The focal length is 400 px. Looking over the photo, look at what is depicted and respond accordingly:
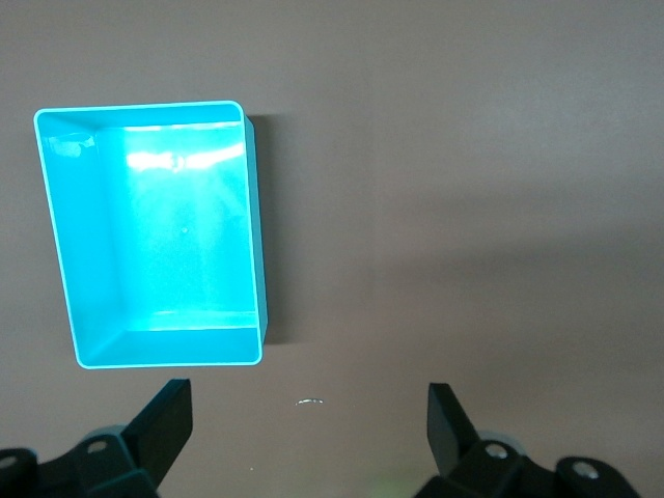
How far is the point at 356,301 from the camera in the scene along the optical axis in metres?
0.60

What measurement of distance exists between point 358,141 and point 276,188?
0.13 meters

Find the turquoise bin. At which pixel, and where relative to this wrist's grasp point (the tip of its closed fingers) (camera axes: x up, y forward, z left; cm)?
(62, 260), offset (5.3, 32.5, 32.4)

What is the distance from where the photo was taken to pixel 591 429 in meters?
0.64

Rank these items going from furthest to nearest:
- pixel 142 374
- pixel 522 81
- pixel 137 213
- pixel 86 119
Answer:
pixel 142 374 > pixel 137 213 > pixel 522 81 > pixel 86 119

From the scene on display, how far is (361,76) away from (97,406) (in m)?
0.65

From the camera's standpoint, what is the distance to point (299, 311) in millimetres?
606

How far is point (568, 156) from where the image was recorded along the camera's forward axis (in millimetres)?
558

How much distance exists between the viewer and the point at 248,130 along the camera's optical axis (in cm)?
49.6

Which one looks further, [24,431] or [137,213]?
[24,431]

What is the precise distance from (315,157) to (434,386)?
1.498 ft

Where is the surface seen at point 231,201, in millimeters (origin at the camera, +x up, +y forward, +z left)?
(74, 574, 147)

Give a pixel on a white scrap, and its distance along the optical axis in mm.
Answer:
(308, 400), 636 mm

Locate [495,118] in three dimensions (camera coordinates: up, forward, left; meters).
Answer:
(0.185, 0.548, -0.220)

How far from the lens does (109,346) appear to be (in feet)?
1.85

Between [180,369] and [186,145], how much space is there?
341 mm

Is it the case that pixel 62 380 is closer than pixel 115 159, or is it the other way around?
pixel 115 159

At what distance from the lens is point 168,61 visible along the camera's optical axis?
53.5 cm

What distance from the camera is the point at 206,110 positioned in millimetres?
479
